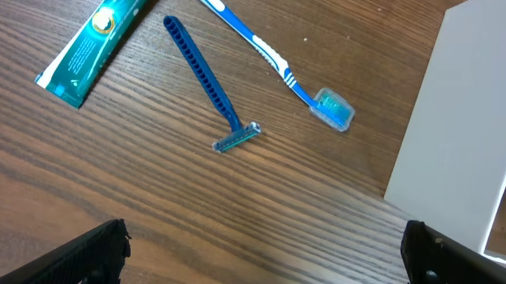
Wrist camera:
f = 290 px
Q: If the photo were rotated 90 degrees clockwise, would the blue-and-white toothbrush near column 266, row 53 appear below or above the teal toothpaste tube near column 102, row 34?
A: below
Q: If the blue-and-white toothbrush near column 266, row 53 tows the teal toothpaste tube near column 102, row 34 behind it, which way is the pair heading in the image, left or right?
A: right
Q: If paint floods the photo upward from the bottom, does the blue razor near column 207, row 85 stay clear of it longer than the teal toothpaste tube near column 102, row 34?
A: no
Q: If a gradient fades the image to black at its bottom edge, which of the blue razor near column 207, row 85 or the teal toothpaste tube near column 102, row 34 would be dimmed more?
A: the blue razor
